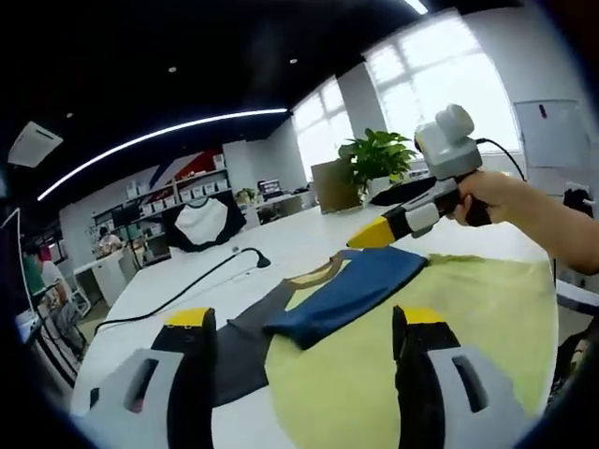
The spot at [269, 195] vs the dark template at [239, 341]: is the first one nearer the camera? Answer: no
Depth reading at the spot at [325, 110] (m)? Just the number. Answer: 3.23
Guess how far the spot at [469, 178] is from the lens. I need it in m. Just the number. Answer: 0.15
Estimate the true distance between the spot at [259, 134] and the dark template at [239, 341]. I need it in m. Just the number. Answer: 5.72
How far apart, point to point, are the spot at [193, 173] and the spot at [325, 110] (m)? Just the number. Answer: 3.59
